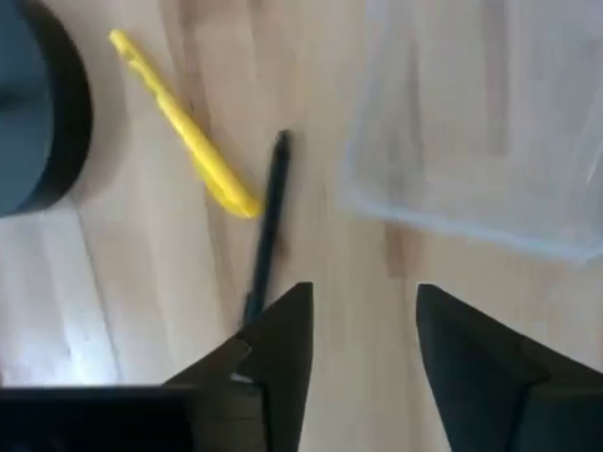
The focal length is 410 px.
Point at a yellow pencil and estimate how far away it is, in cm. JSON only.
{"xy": [222, 183], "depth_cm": 24.1}
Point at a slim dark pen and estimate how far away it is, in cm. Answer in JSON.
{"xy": [279, 167], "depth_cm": 23.4}
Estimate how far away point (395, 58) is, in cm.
21.3
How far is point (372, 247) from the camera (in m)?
0.236
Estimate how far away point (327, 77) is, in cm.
22.4
